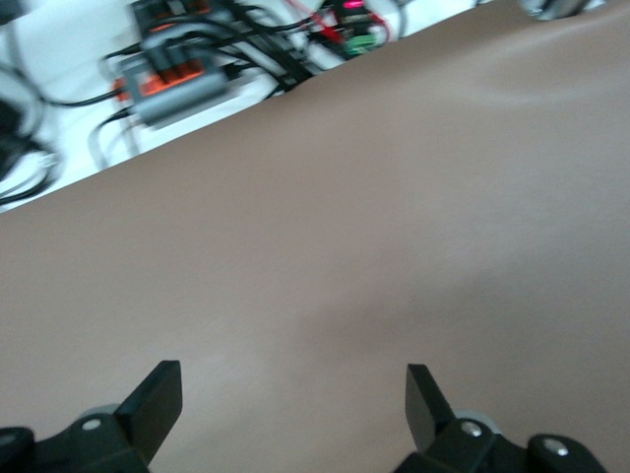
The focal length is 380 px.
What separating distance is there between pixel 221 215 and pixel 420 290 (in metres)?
0.198

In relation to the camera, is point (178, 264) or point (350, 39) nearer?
point (178, 264)

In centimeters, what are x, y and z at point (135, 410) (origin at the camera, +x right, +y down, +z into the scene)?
(-5.6, 5.2, 11.5)

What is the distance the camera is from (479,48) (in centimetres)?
39.2

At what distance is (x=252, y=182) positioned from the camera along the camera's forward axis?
1.212 ft

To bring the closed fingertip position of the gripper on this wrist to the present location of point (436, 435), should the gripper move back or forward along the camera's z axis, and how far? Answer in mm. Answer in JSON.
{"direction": "back", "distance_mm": 52}

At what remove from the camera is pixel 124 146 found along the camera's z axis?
1.316ft

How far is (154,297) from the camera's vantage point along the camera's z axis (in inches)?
13.76

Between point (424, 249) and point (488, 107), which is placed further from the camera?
point (488, 107)

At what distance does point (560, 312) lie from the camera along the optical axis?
0.338 m

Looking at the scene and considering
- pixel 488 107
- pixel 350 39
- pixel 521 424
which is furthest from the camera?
pixel 350 39

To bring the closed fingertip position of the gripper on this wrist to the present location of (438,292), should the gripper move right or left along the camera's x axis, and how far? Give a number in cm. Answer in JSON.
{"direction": "right", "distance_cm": 11.9}

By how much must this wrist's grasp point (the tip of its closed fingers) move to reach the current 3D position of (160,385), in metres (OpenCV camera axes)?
(-0.044, -0.012, -0.033)

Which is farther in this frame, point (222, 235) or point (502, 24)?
point (502, 24)

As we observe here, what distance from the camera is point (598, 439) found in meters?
0.318

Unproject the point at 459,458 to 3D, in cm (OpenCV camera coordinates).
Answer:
(3.3, 5.2, 9.0)

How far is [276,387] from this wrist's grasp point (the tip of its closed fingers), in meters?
0.182

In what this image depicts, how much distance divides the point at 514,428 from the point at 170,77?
465mm

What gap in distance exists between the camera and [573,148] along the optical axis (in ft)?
1.208

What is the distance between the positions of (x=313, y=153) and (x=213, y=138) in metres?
0.102

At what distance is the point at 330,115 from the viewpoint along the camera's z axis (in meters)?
0.381

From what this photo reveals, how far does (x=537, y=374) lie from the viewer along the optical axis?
0.328 m

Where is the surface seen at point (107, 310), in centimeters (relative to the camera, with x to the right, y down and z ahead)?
(-19.3, 6.4, 34.8)

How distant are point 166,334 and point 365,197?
0.222 m

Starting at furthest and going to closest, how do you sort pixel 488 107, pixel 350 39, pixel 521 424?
pixel 350 39
pixel 488 107
pixel 521 424

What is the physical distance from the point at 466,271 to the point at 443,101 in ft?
0.560

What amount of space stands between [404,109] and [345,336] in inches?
8.99
